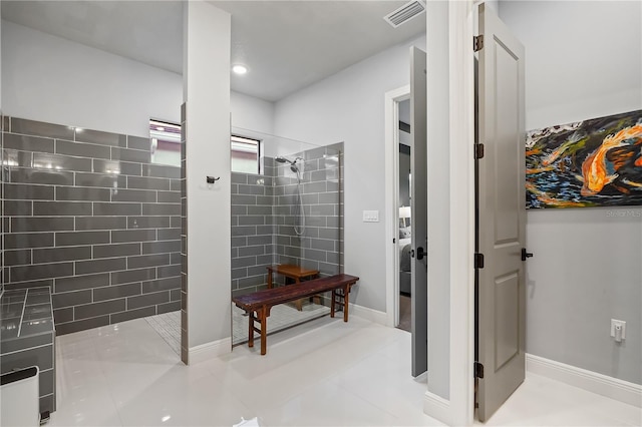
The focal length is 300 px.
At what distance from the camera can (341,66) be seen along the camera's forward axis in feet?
11.2

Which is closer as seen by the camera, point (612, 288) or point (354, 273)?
point (612, 288)

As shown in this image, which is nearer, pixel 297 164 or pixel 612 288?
pixel 612 288

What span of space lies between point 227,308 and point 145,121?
2.24m

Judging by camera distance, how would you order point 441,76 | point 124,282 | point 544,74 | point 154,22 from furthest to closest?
1. point 124,282
2. point 154,22
3. point 544,74
4. point 441,76

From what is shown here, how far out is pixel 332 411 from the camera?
1728 millimetres

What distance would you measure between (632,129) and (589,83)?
0.40 m

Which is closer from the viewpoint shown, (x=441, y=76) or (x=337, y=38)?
(x=441, y=76)

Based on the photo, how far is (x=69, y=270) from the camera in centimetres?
280

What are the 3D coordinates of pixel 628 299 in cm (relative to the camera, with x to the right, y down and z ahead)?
(184, 51, 180)

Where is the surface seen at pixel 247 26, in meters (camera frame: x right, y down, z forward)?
(-0.66, -1.68, 2.70)

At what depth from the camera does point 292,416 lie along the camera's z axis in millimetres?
1686

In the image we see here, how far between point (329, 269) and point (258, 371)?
4.82 feet

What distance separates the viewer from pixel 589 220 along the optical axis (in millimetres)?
1938

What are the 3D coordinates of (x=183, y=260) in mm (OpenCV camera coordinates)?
(-1086, 367, 2363)

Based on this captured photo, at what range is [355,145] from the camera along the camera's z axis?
11.0 feet

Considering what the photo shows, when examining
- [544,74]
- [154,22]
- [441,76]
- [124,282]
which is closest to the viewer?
[441,76]

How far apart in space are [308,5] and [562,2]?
5.90 ft

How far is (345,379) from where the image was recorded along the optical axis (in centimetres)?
207

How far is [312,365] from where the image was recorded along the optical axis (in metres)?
2.27

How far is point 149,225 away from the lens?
3.25 metres

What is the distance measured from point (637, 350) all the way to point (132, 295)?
4068 mm

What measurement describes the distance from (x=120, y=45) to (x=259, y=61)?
1.33 metres
